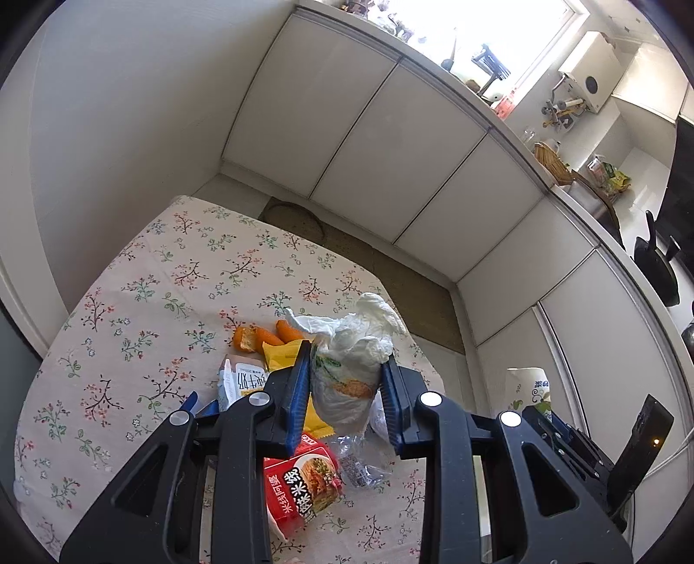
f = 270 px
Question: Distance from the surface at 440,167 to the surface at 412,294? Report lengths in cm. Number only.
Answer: 53.4

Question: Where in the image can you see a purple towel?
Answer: Can't see any purple towel.

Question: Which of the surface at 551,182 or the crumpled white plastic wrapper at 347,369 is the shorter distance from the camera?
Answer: crumpled white plastic wrapper at 347,369

